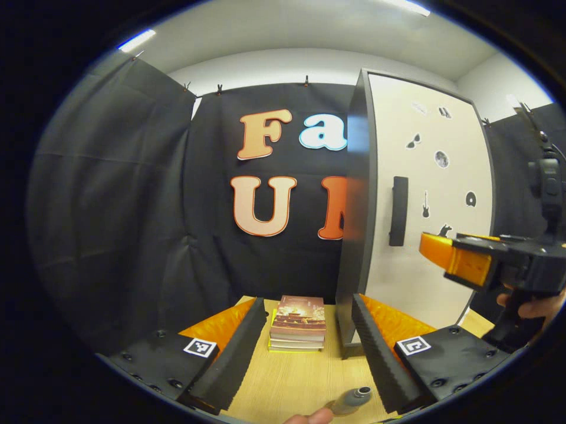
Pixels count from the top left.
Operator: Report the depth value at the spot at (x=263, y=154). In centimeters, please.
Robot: Approximately 89.8 centimeters.
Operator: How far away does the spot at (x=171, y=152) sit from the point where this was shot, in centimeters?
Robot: Roughly 80.9 centimeters from the viewpoint.
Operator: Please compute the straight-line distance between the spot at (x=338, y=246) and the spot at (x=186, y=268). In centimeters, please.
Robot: About 76.8 centimeters.
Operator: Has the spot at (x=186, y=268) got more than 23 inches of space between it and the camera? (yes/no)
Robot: yes
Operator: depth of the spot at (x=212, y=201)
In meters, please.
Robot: The depth is 0.940 meters.
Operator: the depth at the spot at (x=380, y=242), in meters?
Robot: The spot at (x=380, y=242) sits about 0.334 meters away.
